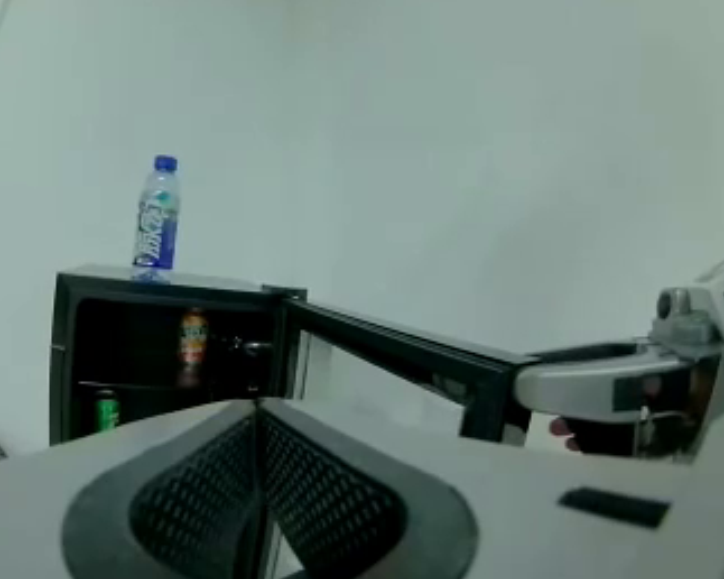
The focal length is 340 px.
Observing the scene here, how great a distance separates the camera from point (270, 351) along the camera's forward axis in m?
0.569

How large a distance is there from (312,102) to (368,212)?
425mm

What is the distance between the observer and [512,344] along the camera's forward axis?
0.717 meters

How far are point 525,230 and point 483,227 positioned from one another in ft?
0.294

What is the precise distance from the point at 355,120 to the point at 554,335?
74.3 centimetres

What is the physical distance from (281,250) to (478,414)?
0.886 m

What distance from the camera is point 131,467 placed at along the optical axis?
60 mm

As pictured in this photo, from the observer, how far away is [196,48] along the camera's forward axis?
2.428 feet

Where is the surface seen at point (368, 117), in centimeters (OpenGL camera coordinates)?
(4.0, 48.2, -90.7)

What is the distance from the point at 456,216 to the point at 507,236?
4.87 inches

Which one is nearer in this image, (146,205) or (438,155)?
(146,205)

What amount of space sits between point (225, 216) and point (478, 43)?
80.9cm

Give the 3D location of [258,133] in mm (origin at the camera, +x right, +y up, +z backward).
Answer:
(-301, 483, -939)

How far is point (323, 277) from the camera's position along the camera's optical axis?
100.0 cm

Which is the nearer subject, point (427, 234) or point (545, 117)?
point (545, 117)

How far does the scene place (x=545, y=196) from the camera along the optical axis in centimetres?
66.8

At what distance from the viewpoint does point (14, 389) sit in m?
0.515

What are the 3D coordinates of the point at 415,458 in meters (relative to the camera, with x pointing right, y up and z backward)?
(0.014, -0.040, -0.081)

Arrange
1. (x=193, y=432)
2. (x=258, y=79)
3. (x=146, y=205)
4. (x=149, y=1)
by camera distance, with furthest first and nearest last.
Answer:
(x=258, y=79) → (x=149, y=1) → (x=146, y=205) → (x=193, y=432)

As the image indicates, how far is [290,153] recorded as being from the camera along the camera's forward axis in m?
1.028

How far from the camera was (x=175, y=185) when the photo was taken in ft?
1.562

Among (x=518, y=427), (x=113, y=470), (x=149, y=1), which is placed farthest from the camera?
(x=149, y=1)
